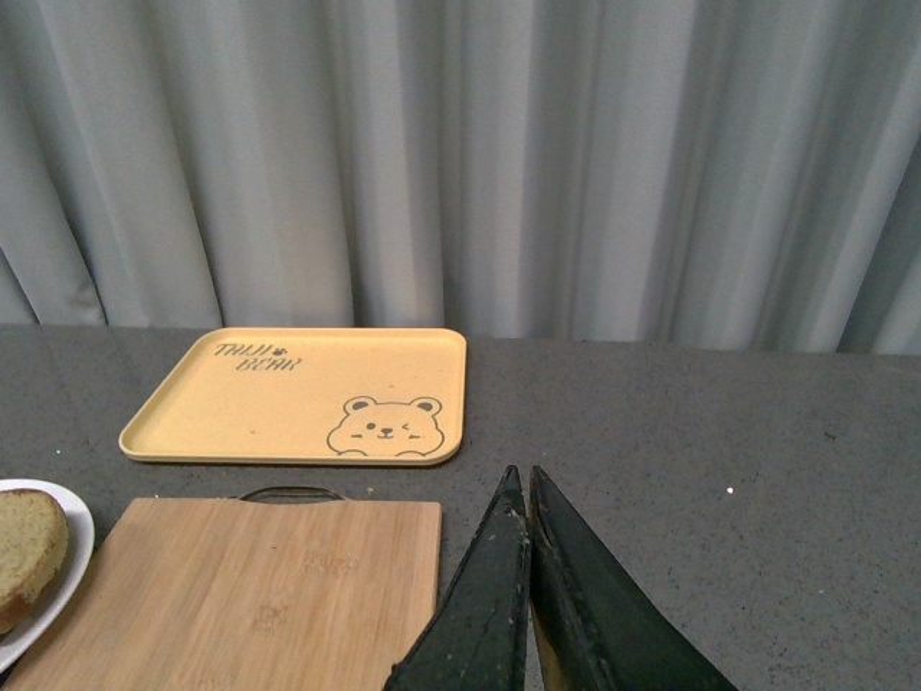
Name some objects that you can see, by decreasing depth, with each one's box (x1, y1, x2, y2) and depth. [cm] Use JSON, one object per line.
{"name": "gray curtain", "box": [0, 0, 921, 353], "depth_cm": 61.2}
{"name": "yellow tray", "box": [119, 328, 466, 466], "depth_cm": 58.6}
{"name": "wooden cutting board", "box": [4, 498, 440, 691], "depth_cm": 37.2}
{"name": "brown bread", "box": [0, 489, 69, 635], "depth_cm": 36.6}
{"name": "white plate", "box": [0, 479, 95, 672], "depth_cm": 35.1}

